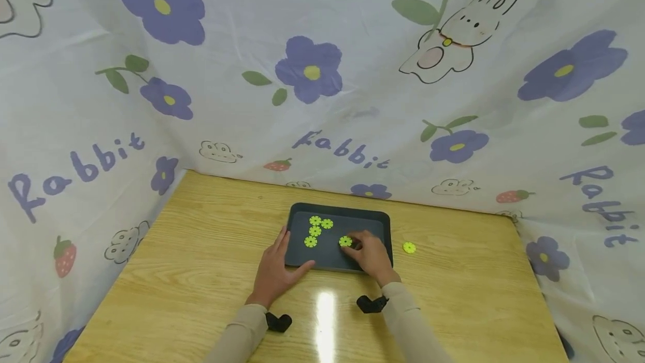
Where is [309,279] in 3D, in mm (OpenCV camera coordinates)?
(-29, 256, 596)

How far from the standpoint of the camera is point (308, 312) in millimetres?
549

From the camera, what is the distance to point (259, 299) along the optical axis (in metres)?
0.517

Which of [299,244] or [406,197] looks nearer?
[299,244]

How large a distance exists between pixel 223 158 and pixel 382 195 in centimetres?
45.0

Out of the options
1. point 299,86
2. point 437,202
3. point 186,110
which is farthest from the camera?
point 437,202

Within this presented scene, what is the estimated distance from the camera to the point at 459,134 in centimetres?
49.9

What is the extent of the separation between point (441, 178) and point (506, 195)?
18.8cm

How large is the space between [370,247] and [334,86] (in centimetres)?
36.7

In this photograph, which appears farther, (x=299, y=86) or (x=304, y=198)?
(x=304, y=198)

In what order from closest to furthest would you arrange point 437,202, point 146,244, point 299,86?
point 299,86
point 146,244
point 437,202

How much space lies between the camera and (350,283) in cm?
58.5

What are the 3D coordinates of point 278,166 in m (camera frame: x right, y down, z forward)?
(-0.115, -0.044, 0.670)

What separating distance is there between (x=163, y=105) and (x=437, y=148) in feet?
1.922

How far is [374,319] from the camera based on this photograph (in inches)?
21.84

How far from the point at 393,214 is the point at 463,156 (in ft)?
0.862

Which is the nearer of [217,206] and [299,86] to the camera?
[299,86]

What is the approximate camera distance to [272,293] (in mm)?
532

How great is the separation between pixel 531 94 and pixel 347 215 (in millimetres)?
485

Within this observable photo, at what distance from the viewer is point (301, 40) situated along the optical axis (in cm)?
38.1

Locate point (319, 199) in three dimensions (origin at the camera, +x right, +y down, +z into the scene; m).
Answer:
(-0.008, 0.056, 0.731)

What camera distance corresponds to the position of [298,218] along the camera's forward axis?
0.689 meters

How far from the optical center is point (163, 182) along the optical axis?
683 mm
